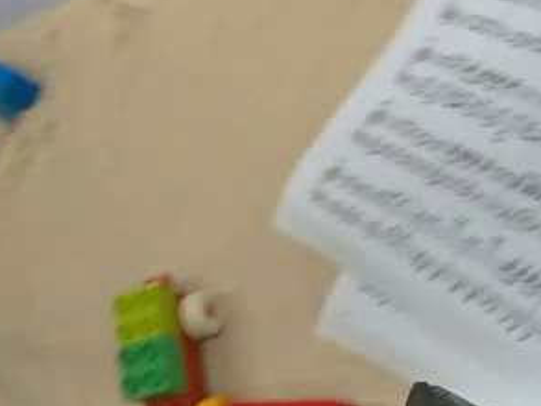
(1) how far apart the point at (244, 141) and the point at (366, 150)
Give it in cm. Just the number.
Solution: 8.7
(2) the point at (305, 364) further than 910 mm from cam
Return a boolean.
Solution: False
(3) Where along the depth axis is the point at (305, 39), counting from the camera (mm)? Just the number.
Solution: 513
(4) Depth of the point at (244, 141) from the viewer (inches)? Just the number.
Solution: 20.1
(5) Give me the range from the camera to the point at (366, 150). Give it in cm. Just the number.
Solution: 46.0
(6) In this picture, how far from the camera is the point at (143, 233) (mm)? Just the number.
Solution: 528
